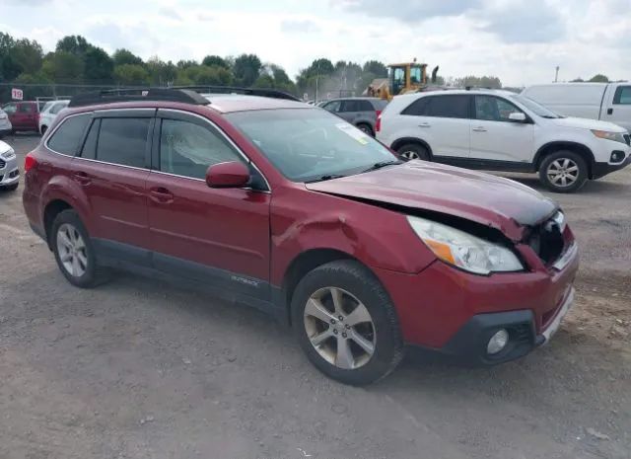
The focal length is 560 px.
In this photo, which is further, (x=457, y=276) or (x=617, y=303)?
(x=617, y=303)

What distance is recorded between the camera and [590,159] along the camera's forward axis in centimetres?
926

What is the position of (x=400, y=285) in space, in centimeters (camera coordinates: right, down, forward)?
(45, 30, 299)

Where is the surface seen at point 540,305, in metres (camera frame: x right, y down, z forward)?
(1.20, 0.41, 3.01)

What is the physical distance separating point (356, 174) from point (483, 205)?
0.98 metres

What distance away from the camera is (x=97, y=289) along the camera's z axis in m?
5.07

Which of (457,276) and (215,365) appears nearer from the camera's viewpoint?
(457,276)

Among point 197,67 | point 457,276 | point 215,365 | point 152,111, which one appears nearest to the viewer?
point 457,276

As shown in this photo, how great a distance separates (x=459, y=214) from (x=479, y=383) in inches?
43.6

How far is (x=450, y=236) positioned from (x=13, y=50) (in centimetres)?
5349

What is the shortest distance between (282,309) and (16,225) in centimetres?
553

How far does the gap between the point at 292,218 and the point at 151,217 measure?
4.50 feet

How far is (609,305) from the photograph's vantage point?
4453mm

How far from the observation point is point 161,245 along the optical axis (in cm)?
423

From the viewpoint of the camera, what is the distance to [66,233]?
510 centimetres

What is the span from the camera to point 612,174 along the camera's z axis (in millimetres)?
11906

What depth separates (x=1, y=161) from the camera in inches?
377

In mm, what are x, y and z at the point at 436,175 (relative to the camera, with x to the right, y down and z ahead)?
(833, -374, 3887)

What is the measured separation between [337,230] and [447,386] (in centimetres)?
116

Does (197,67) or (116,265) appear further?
(197,67)

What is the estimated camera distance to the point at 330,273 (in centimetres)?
321

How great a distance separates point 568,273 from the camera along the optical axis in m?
3.32

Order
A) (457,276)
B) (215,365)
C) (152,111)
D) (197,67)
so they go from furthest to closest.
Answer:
(197,67) > (152,111) > (215,365) > (457,276)
